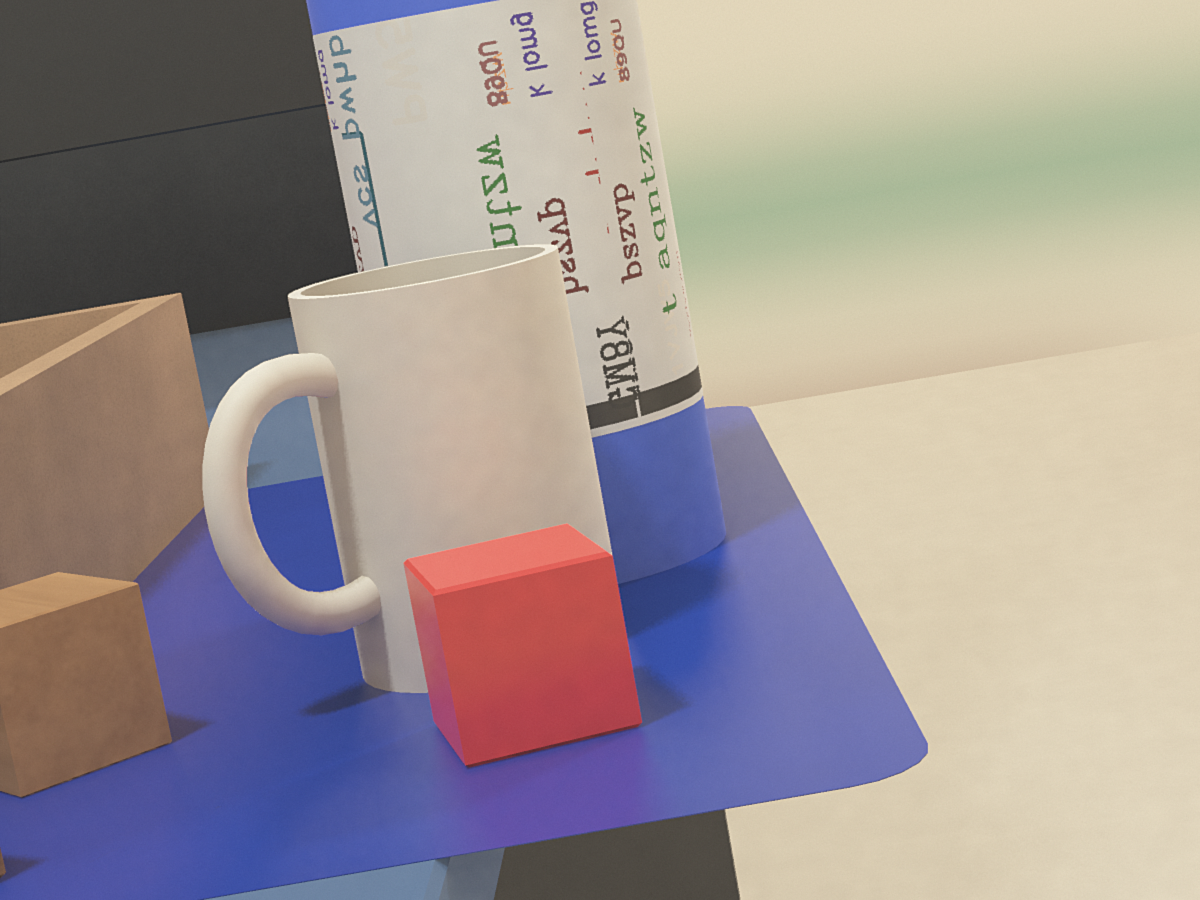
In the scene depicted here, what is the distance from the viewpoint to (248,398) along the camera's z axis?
53.8 cm

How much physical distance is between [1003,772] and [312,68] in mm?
1714

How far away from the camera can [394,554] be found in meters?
0.555

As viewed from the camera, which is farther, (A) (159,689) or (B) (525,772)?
(A) (159,689)

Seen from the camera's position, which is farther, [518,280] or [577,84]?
[577,84]

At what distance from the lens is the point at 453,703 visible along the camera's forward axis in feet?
1.616

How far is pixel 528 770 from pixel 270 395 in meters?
0.112

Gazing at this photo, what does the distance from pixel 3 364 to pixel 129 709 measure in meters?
0.363

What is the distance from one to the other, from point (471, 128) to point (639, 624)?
13.4 centimetres

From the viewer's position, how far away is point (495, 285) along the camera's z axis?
21.48 inches

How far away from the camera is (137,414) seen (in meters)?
0.794

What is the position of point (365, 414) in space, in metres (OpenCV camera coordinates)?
(-0.054, -0.008, 0.550)

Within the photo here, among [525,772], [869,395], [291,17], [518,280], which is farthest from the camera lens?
[869,395]

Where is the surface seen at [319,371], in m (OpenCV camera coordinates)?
(-0.064, -0.018, 0.549)

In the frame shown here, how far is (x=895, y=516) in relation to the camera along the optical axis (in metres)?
3.832

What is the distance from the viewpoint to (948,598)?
3281 mm

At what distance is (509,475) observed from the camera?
551 millimetres

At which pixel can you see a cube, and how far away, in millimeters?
[523, 643], 494 millimeters
